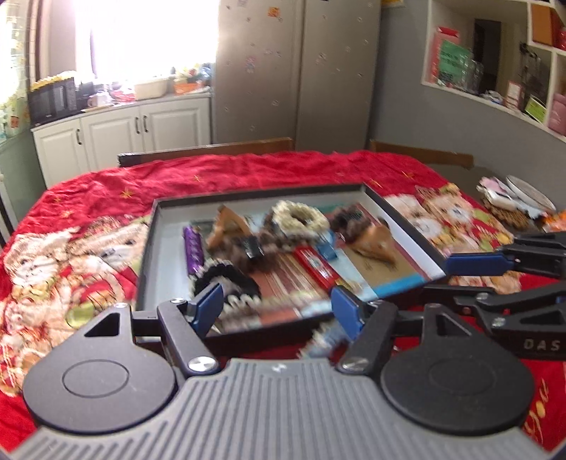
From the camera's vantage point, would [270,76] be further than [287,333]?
Yes

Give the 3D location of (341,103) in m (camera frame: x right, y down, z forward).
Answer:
(0.344, -0.683, 1.348)

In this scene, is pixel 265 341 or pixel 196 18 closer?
pixel 265 341

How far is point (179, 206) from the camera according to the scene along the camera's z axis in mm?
338

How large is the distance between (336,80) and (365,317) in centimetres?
145.9

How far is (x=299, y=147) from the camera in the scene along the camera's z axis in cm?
142.9

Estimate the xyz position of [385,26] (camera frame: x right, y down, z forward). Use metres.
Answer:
(0.630, -1.194, 1.158)

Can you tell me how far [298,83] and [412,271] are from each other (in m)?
1.238

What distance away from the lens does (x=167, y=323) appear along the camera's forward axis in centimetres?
7.9

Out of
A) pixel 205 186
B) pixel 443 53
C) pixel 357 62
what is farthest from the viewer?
pixel 357 62

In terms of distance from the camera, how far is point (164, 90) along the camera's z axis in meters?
1.476

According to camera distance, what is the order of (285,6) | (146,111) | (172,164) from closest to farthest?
(172,164)
(285,6)
(146,111)

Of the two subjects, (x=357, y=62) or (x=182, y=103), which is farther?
(x=182, y=103)

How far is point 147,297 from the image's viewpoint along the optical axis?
218 millimetres

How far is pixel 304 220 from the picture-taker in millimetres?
328

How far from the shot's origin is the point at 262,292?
0.256m

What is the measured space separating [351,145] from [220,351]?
152.3cm

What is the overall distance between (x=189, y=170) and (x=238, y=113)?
893 mm

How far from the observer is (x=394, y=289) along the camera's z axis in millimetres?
265

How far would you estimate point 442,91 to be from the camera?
3.143 feet

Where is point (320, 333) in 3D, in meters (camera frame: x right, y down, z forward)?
(0.031, 0.084, 0.190)

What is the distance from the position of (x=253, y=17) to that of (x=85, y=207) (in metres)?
1.161
